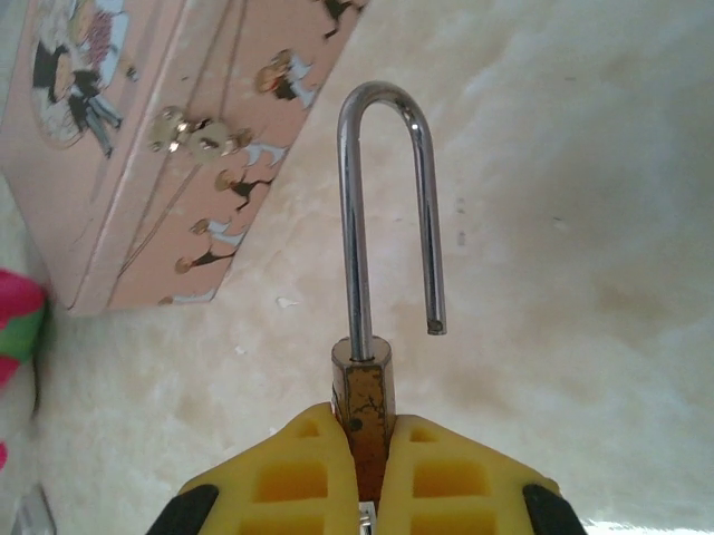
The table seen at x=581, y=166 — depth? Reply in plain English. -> Its depth is about 16.2 cm.
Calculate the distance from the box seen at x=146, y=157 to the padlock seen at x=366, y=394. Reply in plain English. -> Around 16.9 cm, point to point.
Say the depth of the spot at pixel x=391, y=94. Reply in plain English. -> It's roughly 9.8 cm from the lens.
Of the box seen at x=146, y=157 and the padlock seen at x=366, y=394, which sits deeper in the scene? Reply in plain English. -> I'd go with the box.
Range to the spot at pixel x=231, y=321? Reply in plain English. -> 28.5 cm from the camera.
